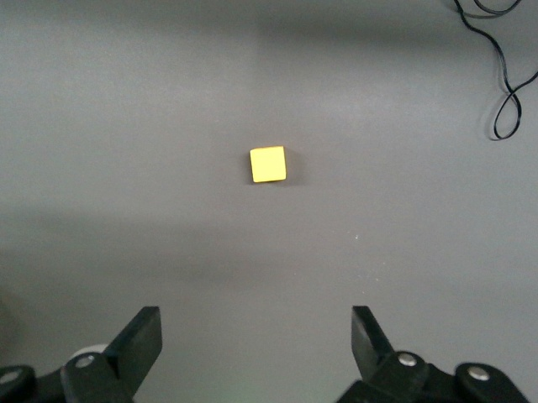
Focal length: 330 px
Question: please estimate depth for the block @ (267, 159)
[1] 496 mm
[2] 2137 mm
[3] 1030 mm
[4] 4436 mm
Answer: 1

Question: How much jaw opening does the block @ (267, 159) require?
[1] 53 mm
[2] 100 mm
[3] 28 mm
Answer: 1

